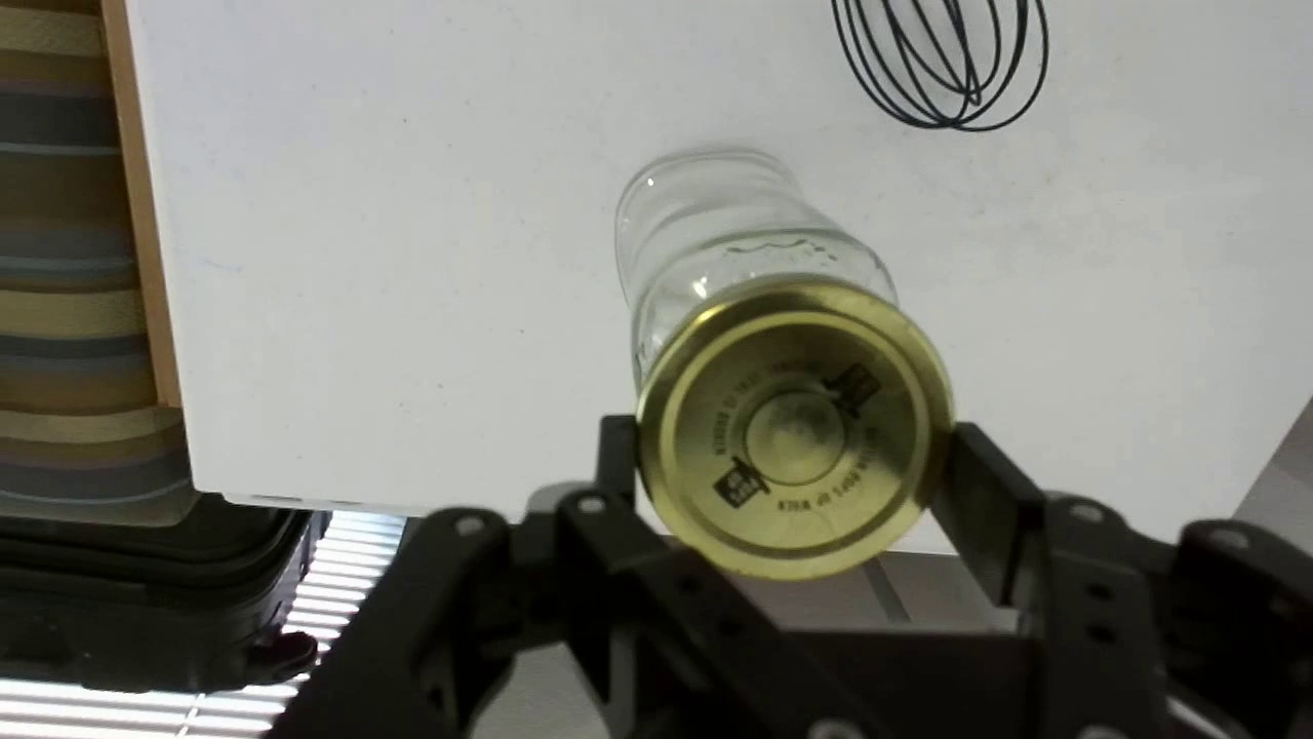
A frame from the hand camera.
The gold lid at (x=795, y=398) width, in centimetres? 6.4 centimeters
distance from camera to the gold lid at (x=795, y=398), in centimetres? 15.6 centimeters
